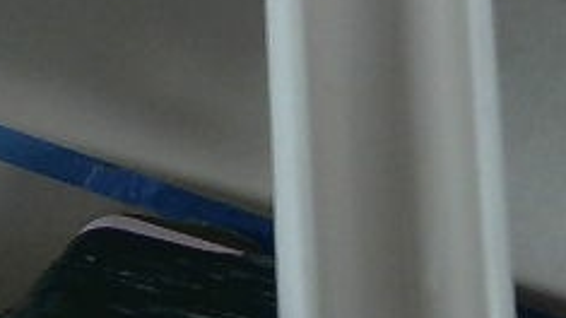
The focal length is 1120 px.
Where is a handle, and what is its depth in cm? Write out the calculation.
Pixel: (386, 138)
Endpoints: (275, 183), (498, 173)
Span in pixels = √((498 - 275)² + (183 - 173)²) = 223 px
Actual span ≈ 2.8 cm
Distance from the camera = focal length × actual span / span in pixels = 1120 × 2.8 / 223 = 14.1 cm
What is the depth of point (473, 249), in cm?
13.9
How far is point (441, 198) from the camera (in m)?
0.142
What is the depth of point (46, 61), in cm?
31.5
